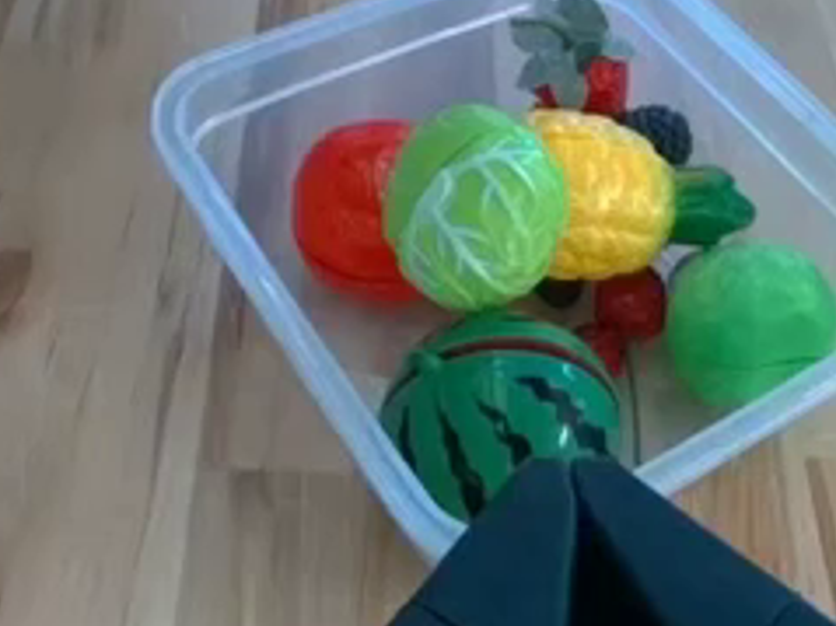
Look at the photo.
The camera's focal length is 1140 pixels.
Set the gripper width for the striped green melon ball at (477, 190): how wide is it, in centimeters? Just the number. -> 4.7
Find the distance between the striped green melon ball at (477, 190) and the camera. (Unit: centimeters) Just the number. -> 28.4
